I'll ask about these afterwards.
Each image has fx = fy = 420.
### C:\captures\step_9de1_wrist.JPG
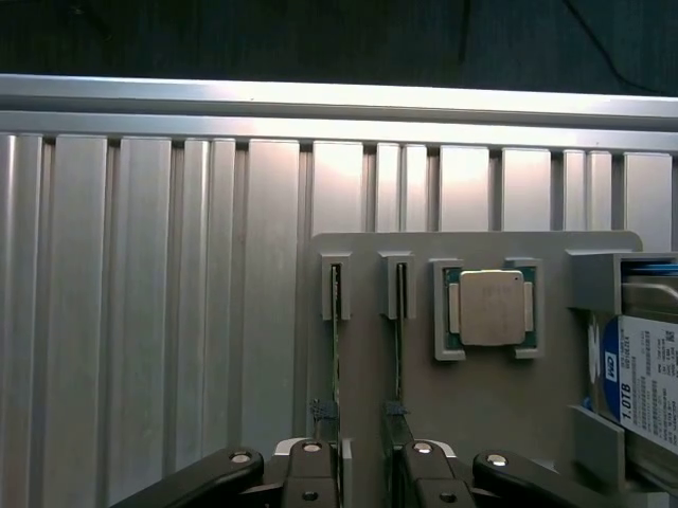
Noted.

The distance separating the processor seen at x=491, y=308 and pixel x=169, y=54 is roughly 1157 millimetres.
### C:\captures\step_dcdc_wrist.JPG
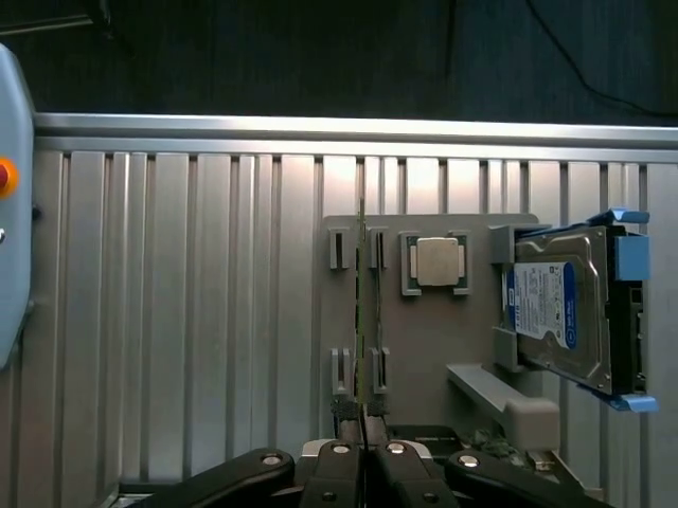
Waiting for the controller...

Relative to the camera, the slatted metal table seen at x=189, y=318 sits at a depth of 390 millimetres.
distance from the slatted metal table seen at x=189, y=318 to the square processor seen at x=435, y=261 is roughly 233 millimetres
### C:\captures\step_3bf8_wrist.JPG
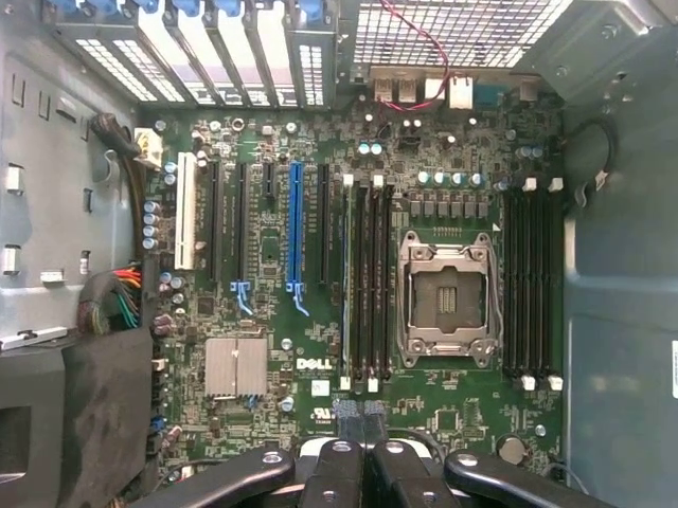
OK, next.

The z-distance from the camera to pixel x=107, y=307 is 276 millimetres.
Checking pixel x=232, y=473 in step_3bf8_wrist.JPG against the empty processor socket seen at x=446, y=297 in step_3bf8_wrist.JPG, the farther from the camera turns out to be the empty processor socket seen at x=446, y=297 in step_3bf8_wrist.JPG.
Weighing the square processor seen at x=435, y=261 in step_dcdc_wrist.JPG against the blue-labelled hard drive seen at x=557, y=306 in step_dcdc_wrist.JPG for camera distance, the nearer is the blue-labelled hard drive.
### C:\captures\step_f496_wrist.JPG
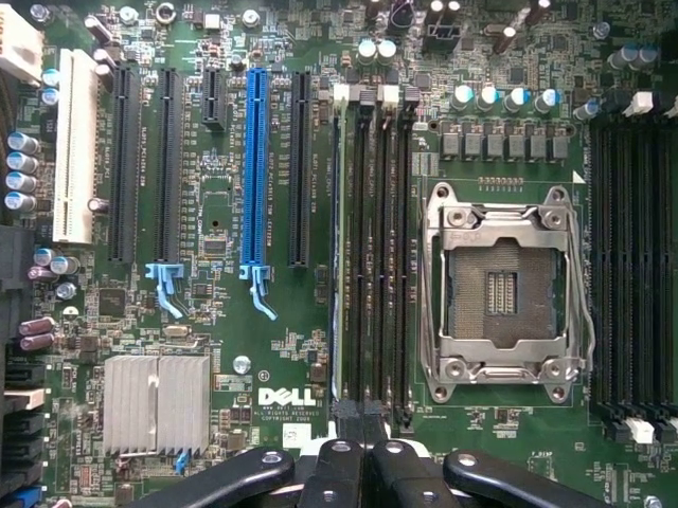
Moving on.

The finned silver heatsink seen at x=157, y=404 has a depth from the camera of 188 millimetres.
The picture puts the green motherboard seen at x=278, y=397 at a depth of 197 millimetres.
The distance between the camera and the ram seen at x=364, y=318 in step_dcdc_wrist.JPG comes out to 387 millimetres.
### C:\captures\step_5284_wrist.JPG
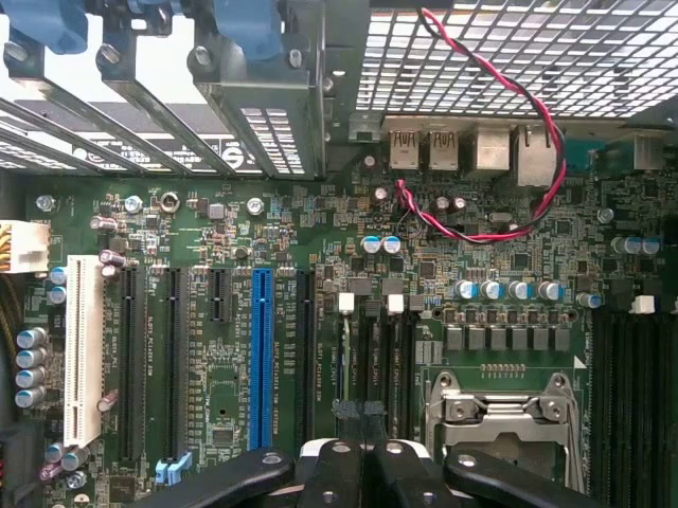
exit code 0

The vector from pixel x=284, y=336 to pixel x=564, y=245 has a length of 146 millimetres.
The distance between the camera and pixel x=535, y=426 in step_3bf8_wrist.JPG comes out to 323 millimetres.
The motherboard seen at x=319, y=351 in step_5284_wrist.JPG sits 204 millimetres from the camera.
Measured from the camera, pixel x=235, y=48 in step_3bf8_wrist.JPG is 238 millimetres away.
